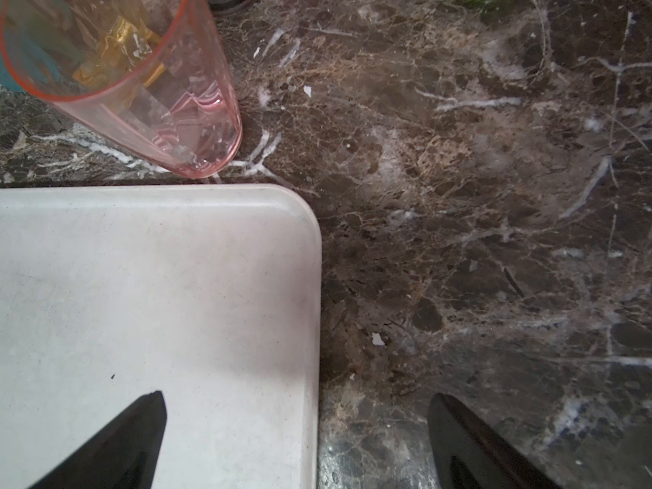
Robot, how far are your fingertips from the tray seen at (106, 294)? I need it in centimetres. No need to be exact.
16 cm.
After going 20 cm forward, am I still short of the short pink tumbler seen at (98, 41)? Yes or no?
No.
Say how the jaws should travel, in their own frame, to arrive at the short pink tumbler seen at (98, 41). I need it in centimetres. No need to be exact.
10 cm to the left, then 12 cm up, then 11 cm forward.
